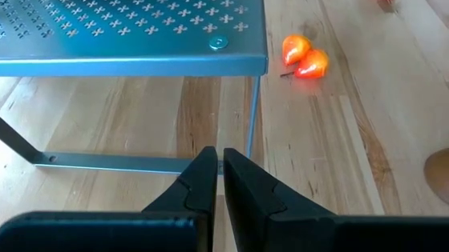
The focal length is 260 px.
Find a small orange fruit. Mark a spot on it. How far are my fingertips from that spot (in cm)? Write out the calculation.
Where the fingertips would meet: pixel (218, 162), depth: about 11.0 cm
Small orange fruit: pixel (297, 46), depth: about 28.7 cm
Forward = object depth - fingertip depth = 28.7 - 11.0 = 17.7 cm
Right of the fingertips: about 10.4 cm
Down from the fingertips: about -9.8 cm
Total distance = sqrt(forward^2 + right^2 + down^2) = sqrt(17.7^2 + 10.4^2 + (-9.8)^2) = 22.7 cm
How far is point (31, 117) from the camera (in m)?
0.304
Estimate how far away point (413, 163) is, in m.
0.216
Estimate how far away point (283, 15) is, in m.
0.362
